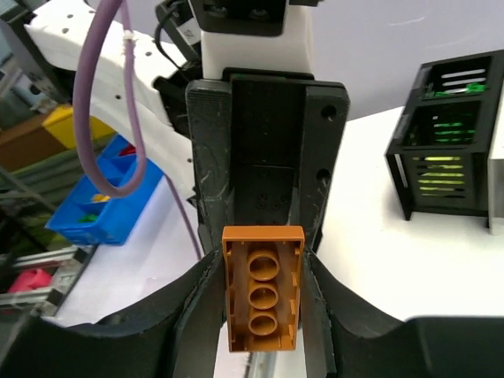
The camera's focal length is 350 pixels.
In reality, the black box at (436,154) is 11 cm wide.
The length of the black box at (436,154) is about 21 cm.
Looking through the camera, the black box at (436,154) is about 38 cm away.
